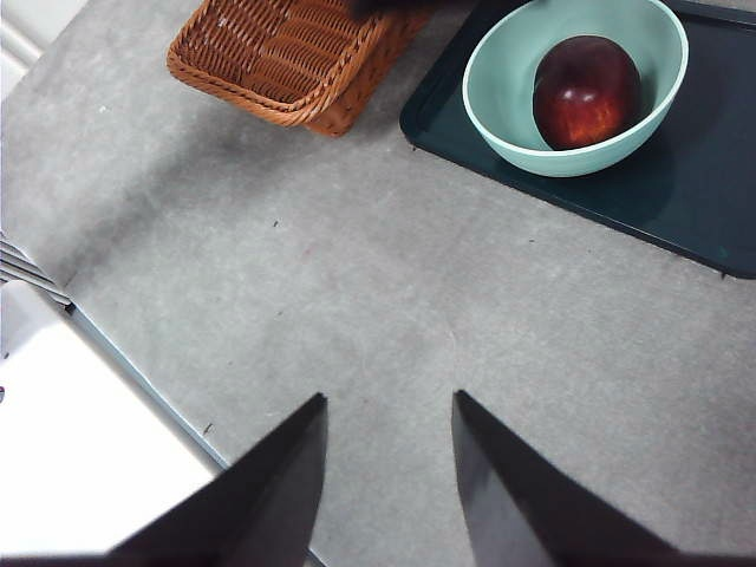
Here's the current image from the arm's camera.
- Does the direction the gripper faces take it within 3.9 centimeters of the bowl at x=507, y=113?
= No.
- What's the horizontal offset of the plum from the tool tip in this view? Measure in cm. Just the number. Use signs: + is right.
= 10.8
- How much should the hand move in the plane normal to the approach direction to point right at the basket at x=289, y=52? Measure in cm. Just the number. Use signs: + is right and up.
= [-8.6, 9.0]
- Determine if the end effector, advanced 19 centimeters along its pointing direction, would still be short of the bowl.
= Yes.
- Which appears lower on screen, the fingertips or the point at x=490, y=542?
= The point at x=490, y=542.
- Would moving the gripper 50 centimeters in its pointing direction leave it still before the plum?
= No.
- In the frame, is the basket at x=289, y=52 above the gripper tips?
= Yes.
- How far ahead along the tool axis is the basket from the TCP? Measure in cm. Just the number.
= 41.3
